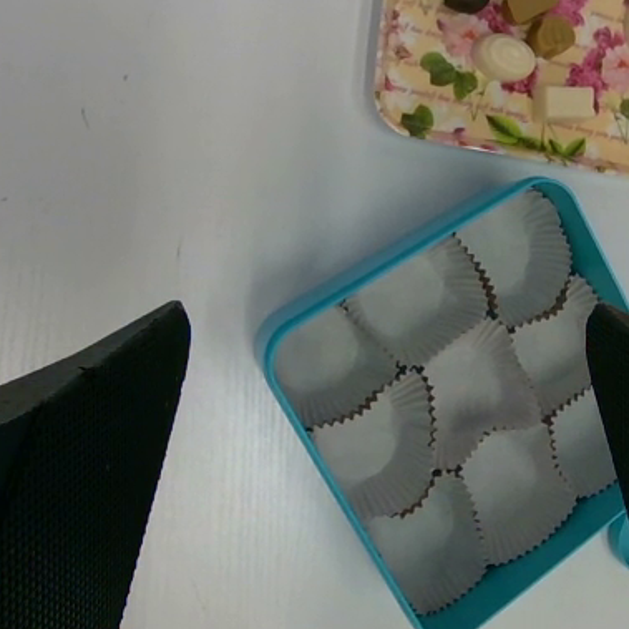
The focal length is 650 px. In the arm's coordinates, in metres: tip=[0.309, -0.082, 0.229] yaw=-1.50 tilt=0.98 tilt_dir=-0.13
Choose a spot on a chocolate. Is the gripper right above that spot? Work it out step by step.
Chocolate: pixel (531, 0)
Spot straight below the gripper: (278, 305)
Gap right in the image ~ 0.142 m
Gap up in the image ~ 0.175 m
Image right, in the arm's axes = (cos(yaw), sin(yaw)) = (cos(-1.50), sin(-1.50)) = (0.071, -0.997)
Image up, in the arm's axes = (-sin(yaw), cos(yaw)) = (0.997, 0.071)
Move = gap right * image right + gap up * image up = 0.142 * (0.071, -0.997) + 0.175 * (0.997, 0.071) = (0.185, -0.129) m
New position = tip + move = (0.309, -0.082) + (0.185, -0.129) = (0.494, -0.211) m
Length of the move = sqrt(0.185**2 + (-0.129)**2) = 0.226 m
Lined up (within 0.02 m)? 0.226 >= 0.02, so no
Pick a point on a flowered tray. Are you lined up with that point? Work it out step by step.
Flowered tray: pixel (417, 115)
Spot straight below the gripper: (278, 305)
Gap right in the image ~ 0.078 m
Gap up in the image ~ 0.108 m
Image right, in the arm's axes = (cos(yaw), sin(yaw)) = (cos(-1.50), sin(-1.50)) = (0.071, -0.997)
Image up, in the arm's axes = (-sin(yaw), cos(yaw)) = (0.997, 0.071)
Move = gap right * image right + gap up * image up = 0.078 * (0.071, -0.997) + 0.108 * (0.997, 0.071) = (0.113, -0.070) m
New position = tip + move = (0.309, -0.082) + (0.113, -0.070) = (0.422, -0.152) m
Length of the move = sqrt(0.113**2 + (-0.070)**2) = 0.133 m
Lined up (within 0.02 m)? 0.133 >= 0.02, so no
